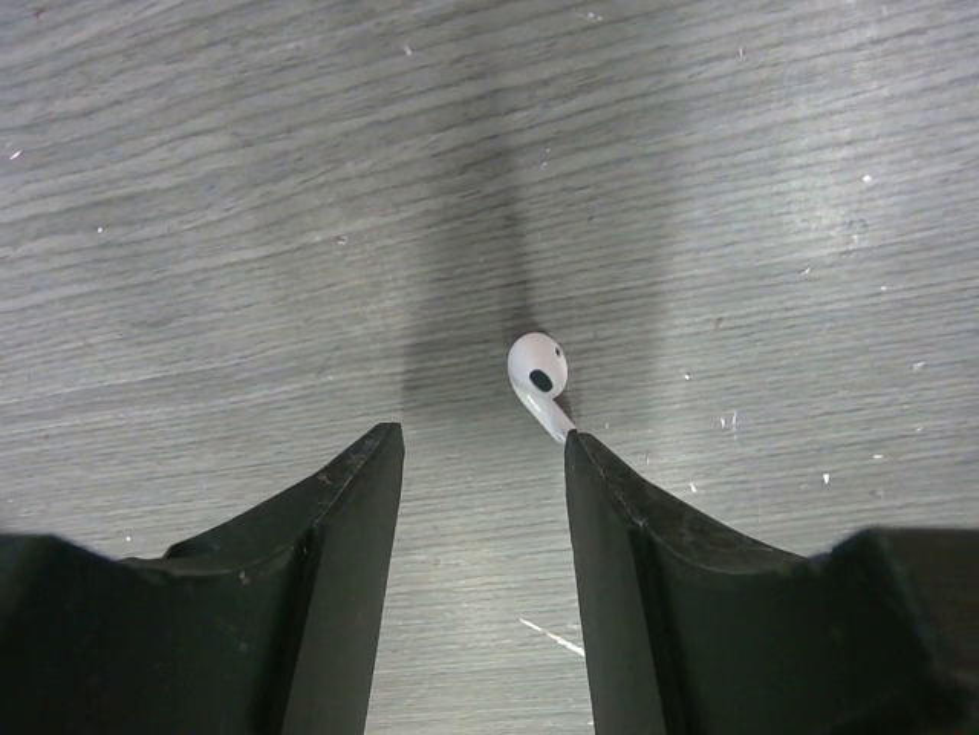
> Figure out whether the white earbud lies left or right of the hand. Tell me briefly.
I'm going with right.
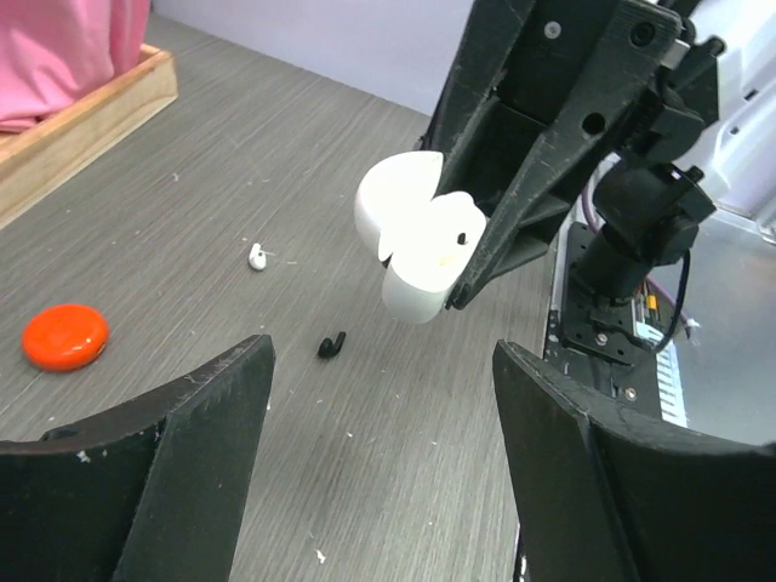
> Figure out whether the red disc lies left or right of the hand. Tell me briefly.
I'm going with left.
